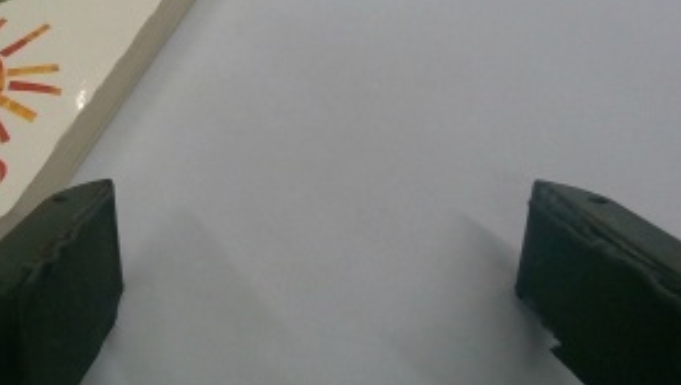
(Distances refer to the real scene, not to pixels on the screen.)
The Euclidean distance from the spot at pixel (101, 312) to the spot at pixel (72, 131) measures 0.045 m.
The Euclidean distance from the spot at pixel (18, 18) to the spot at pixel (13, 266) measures 0.082 m.
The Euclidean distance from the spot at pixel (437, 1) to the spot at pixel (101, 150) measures 0.094 m.
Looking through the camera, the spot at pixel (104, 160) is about 0.112 m away.
